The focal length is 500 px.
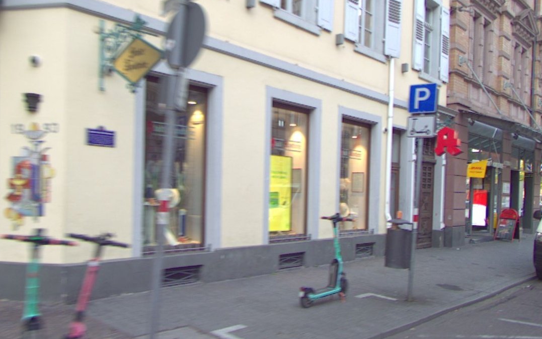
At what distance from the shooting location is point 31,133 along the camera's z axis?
6034 mm

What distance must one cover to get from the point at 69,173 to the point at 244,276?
11.6ft

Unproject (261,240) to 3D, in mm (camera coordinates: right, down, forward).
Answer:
(-171, 1209, 8901)

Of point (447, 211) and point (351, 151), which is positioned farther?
point (447, 211)

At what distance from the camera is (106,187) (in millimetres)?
6475

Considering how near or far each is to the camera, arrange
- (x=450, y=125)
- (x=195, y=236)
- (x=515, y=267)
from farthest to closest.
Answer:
(x=450, y=125) → (x=515, y=267) → (x=195, y=236)

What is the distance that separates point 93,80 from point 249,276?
3988 mm

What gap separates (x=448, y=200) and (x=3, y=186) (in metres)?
13.0

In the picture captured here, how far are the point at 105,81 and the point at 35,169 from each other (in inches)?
56.5

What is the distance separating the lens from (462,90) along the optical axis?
1587 centimetres

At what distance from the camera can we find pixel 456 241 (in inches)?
602

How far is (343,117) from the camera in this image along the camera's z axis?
11215mm

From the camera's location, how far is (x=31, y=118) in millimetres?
6060

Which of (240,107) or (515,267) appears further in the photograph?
(515,267)

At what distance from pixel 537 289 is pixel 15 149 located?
8838 mm

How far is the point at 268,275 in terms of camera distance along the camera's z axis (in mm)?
8638

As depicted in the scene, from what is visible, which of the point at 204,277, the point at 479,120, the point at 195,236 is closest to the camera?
the point at 204,277

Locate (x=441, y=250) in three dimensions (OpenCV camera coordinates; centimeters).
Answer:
(450, 208, 1386)

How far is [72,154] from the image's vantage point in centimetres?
609

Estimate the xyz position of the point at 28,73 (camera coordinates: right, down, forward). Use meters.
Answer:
(-3.07, -1.18, 6.09)

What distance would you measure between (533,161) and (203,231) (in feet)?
61.4

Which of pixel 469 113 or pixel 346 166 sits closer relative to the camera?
pixel 346 166

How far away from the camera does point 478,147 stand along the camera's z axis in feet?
54.8
